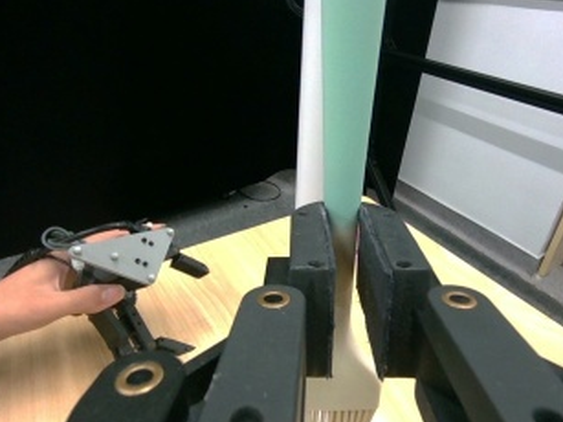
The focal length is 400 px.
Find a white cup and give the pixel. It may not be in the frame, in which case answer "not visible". not visible
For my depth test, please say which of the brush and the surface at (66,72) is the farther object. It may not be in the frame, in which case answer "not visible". The surface at (66,72), by depth.
